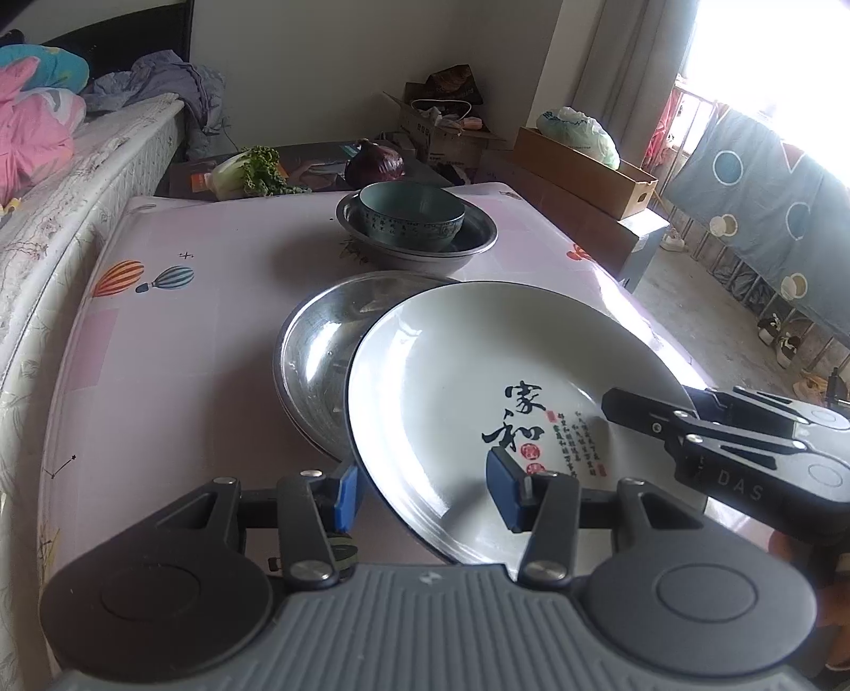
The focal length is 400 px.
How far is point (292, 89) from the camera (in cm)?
142.8
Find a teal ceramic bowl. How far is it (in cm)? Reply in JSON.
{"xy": [399, 226], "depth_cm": 36.7}
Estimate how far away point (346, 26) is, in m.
1.282
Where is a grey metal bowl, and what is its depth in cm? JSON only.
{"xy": [320, 337], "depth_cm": 29.1}
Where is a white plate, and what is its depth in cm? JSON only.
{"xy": [467, 368], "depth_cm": 20.7}
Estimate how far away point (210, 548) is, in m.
0.060
